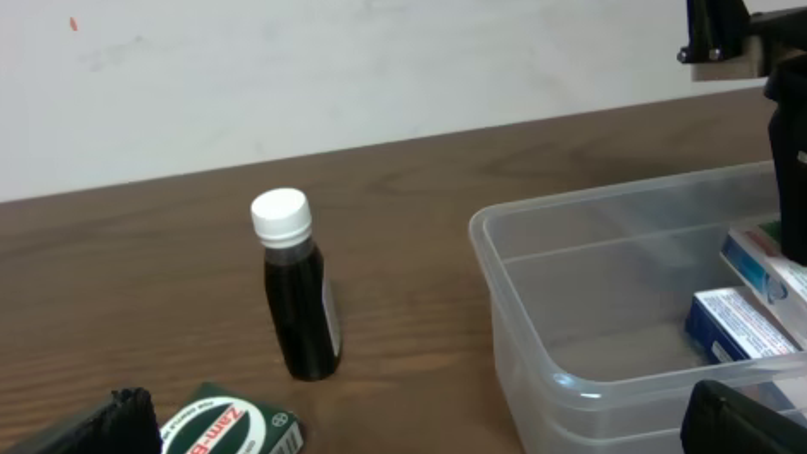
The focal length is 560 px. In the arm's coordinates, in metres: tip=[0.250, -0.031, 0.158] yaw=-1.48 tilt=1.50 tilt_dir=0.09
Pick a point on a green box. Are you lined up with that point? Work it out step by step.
Green box: at (233, 441)
Going straight down, the gripper lands: below the image
Offset right in the image ≈ -0.093 m
Offset up in the image ≈ 0.112 m
Image right, in the arm's axes = (cos(yaw), sin(yaw)) = (cos(-1.48), sin(-1.48)) = (0.091, -0.996)
Image up, in the arm's axes = (-sin(yaw), cos(yaw)) = (0.996, 0.091)
Move = offset right × image right + offset up × image up = -0.093 × (0.091, -0.996) + 0.112 × (0.996, 0.091) = (0.103, 0.103) m
Goal = tip + move = (0.250, -0.031) + (0.103, 0.103) = (0.353, 0.072) m
Length of the move = √(0.103² + 0.103²) = 0.146 m
Lined up (within 0.02 m)? 0.146 ≥ 0.02, so no
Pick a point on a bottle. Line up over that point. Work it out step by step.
Bottle: at (297, 285)
Going straight down, the gripper lands: below the image
Offset right in the image ≈ -0.065 m
Offset up in the image ≈ 0.175 m
Image right, in the arm's axes = (cos(yaw), sin(yaw)) = (cos(-1.48), sin(-1.48)) = (0.091, -0.996)
Image up, in the arm's axes = (-sin(yaw), cos(yaw)) = (0.996, 0.091)
Move = offset right × image right + offset up × image up = -0.065 × (0.091, -0.996) + 0.175 × (0.996, 0.091) = (0.168, 0.081) m
Goal = tip + move = (0.250, -0.031) + (0.168, 0.081) = (0.418, 0.050) m
Length of the move = √(0.168² + 0.081²) = 0.187 m
Lined up before the move (within 0.02 m)? 0.187 ≥ 0.02, so no
